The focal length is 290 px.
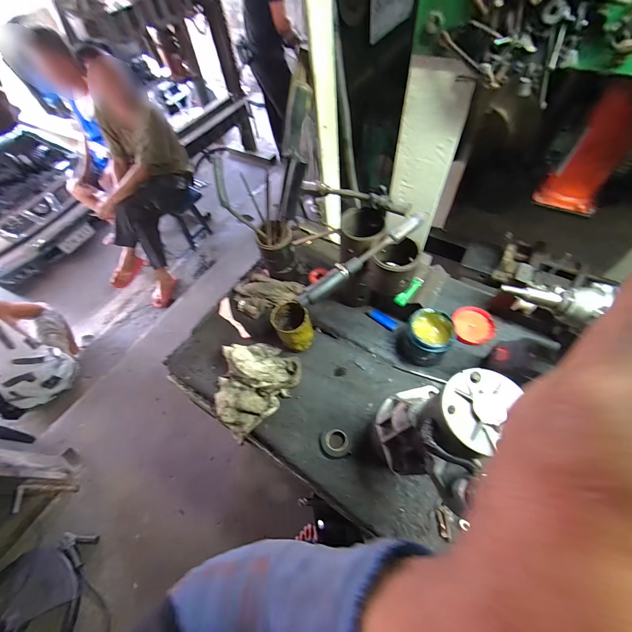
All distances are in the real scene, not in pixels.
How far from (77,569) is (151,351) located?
39.41 inches

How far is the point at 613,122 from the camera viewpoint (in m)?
0.57

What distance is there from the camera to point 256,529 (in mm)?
1280

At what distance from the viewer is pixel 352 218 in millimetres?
591

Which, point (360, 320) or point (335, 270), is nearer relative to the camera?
point (335, 270)

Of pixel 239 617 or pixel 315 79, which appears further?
pixel 315 79

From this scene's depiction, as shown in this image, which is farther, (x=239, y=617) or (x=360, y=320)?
(x=360, y=320)

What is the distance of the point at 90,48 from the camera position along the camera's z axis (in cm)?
134.5

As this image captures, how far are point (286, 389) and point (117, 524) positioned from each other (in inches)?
50.80

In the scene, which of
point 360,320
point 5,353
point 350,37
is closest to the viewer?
point 360,320

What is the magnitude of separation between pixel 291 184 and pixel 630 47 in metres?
0.51

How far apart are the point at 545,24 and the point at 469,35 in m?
0.10

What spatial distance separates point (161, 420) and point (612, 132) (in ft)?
6.20

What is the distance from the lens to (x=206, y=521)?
4.264ft

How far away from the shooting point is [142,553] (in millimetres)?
1238

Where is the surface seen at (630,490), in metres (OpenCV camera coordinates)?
(0.058, 0.032, 0.054)

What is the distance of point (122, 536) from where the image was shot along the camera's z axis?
4.164 feet

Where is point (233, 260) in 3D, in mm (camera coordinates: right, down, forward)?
(-602, -406, 2145)

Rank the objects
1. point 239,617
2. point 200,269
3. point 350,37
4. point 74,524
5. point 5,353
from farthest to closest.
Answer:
point 200,269 > point 350,37 > point 5,353 > point 74,524 > point 239,617

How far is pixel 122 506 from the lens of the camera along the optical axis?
4.392 ft

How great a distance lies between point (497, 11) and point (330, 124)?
0.29 m

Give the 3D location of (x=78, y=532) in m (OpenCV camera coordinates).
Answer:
(-1.038, 0.944, 1.284)

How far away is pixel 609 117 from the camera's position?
1.902ft
